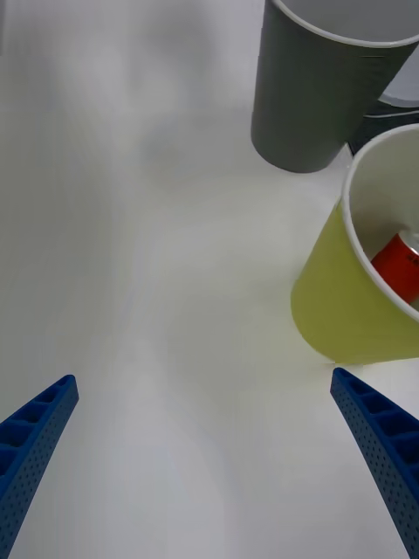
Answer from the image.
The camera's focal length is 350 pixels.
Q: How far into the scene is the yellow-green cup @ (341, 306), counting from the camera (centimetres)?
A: 32.3 centimeters
